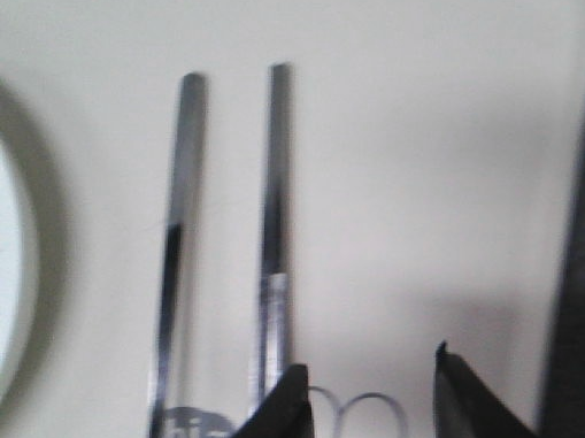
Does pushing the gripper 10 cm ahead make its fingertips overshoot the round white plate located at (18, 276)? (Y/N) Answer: Y.
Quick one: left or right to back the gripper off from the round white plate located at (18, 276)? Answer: Right.
